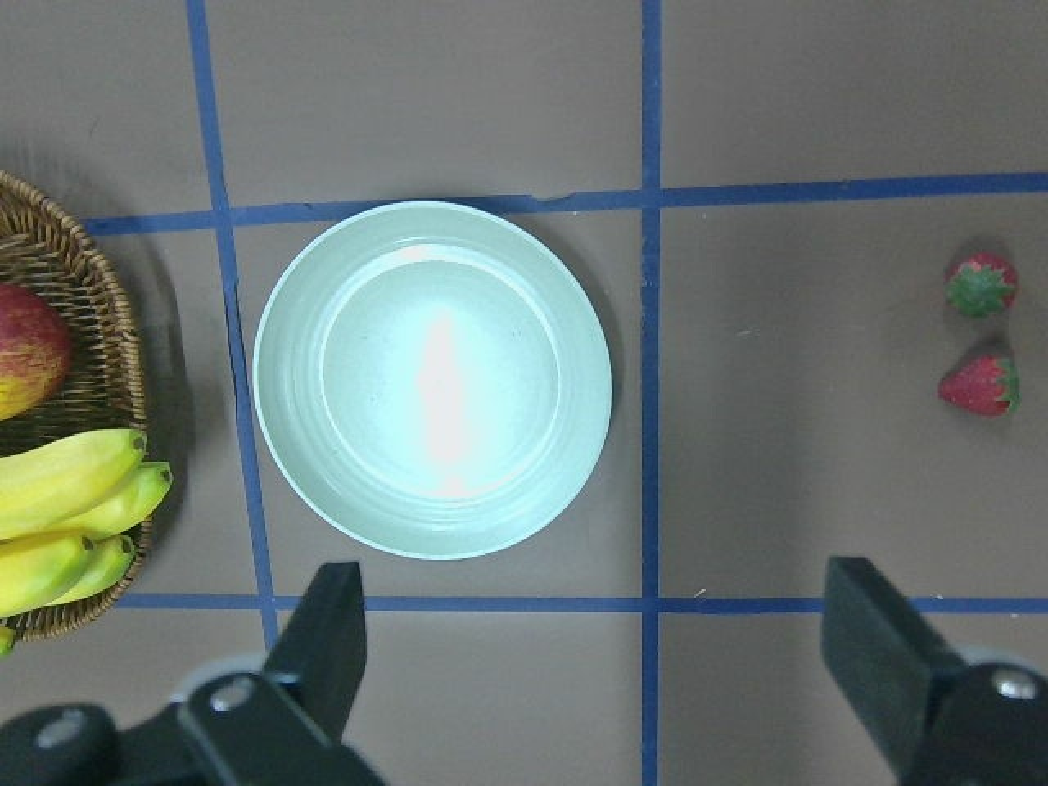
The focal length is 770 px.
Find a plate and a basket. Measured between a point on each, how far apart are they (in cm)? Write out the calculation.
Plate: at (434, 379), depth ≈ 43.3 cm
Basket: at (95, 326), depth ≈ 43.8 cm
Gap across the image ≈ 19.8 cm
Depth gap = 43.8 − 43.3 = 0.5 cm
Straight-line distance = √(gap across the image² + depth gap²) = √(19.8² + 0.5²) = 19.8 cm
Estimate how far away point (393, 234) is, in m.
0.407
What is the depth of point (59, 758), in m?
0.087
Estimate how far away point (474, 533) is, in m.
0.438
